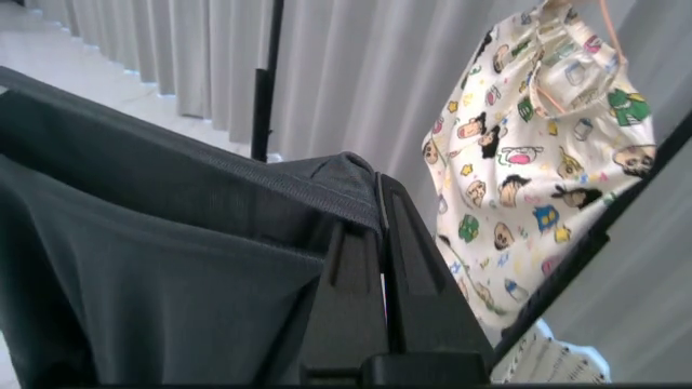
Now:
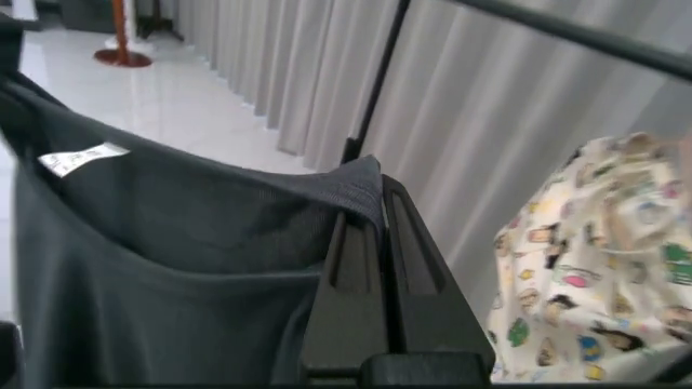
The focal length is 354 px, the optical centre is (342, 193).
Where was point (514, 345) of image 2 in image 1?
[467, 241]
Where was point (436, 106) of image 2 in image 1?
[343, 34]
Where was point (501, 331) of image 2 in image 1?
[451, 232]
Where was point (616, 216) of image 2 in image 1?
[546, 85]
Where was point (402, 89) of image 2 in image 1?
[304, 21]
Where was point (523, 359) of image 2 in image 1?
[481, 249]
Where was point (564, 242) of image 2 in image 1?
[496, 128]
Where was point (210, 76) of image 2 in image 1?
[74, 43]
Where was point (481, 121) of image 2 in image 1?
[391, 42]
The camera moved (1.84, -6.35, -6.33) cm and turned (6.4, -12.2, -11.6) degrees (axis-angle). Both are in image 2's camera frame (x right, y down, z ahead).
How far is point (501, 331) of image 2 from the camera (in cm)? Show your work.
In image 1: (451, 232)
Lens distortion: small
With the camera's turn undone = (451, 232) rotated by (-6.4, 12.2, 11.6) degrees = (528, 310)
Shift in x = 528 - 501 = 27 px
Pixels from centre = 528 - 342 = 186 px
Depth = (focal length × move right - pixels from centre × move ahead) / shift = (354 × 1.84 - 186 × (-6.33)) / 27 = (651.36 - (-1177.38)) / 27 = 1828.74 / 27 = 67.7 cm
